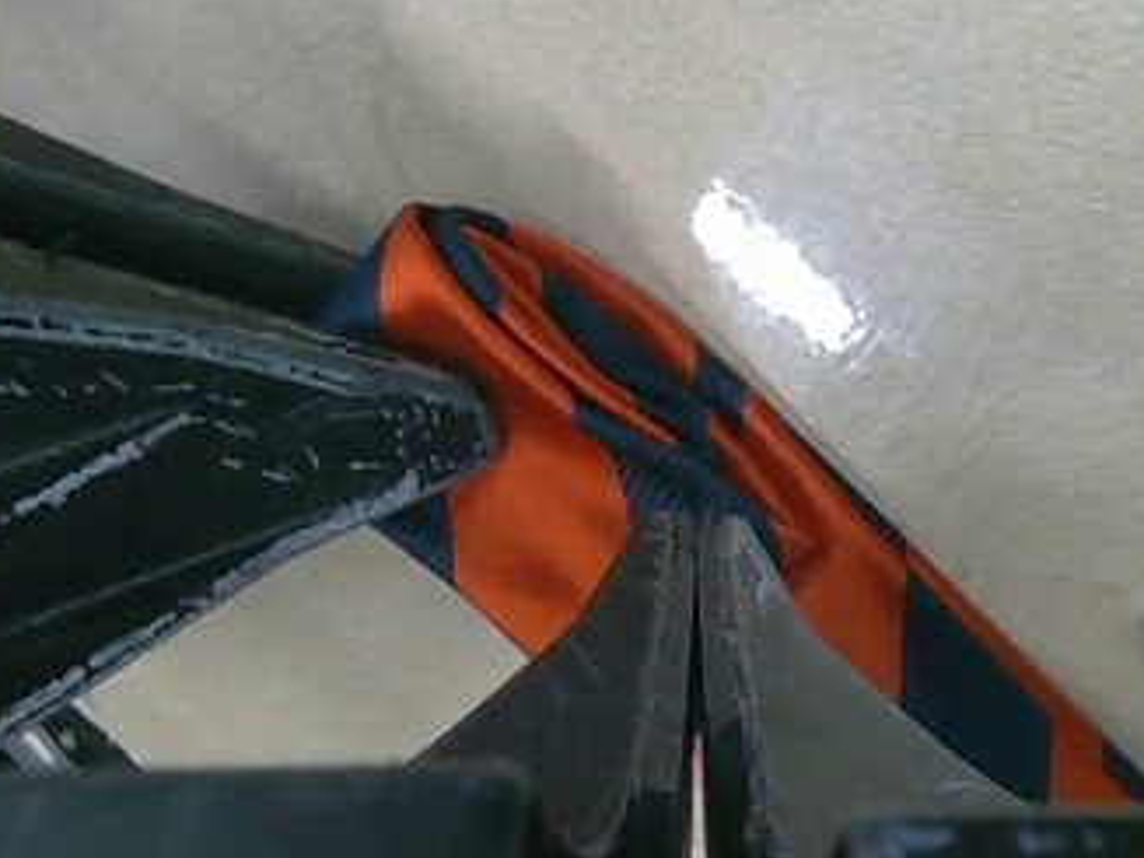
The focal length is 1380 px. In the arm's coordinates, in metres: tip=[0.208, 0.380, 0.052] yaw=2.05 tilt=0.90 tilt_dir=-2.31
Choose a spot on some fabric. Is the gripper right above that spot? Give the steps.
Fabric: at (631, 425)
Spot straight below the gripper: (798, 505)
Offset right in the picture: about -0.016 m
Offset up in the picture: about 0.011 m
Picture right, in the arm's axes = (cos(yaw), sin(yaw)) = (cos(2.05), sin(2.05)) = (-0.461, 0.887)
Picture up, in the arm's axes = (-sin(yaw), cos(yaw)) = (-0.887, -0.461)
Move = offset right * picture right + offset up * picture up = -0.016 * (-0.461, 0.887) + 0.011 * (-0.887, -0.461) = (-0.002, -0.019) m
New position = tip + move = (0.208, 0.380) + (-0.002, -0.019) = (0.206, 0.361) m
Distance to move = sqrt((-0.002)^2 + (-0.019)^2) = 0.019 m
Lined up (within 0.02 m)? 0.019 < 0.02, so yes
